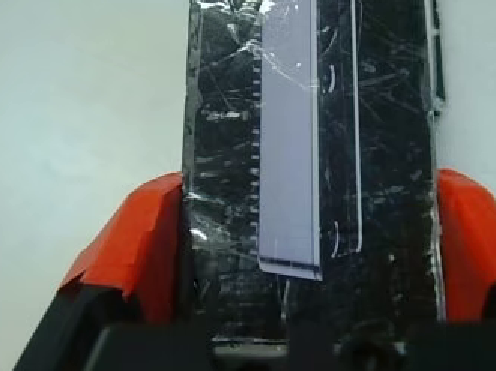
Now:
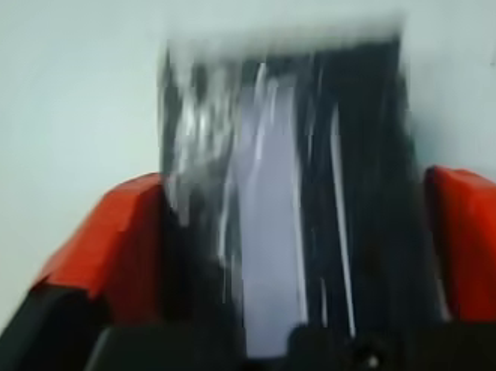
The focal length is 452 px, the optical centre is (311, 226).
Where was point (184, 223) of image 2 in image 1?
moved
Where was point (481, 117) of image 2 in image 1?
out of view
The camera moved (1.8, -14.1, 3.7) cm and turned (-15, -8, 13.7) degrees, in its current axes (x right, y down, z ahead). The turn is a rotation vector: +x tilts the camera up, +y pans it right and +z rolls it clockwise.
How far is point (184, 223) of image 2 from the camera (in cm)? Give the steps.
Match in image 1: it moved, so can't triangulate
Depth by eye ≈ 9.9 cm
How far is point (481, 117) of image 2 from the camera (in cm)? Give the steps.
Match in image 1: out of view, so can't triangulate
Depth by eye ≈ 11.9 cm
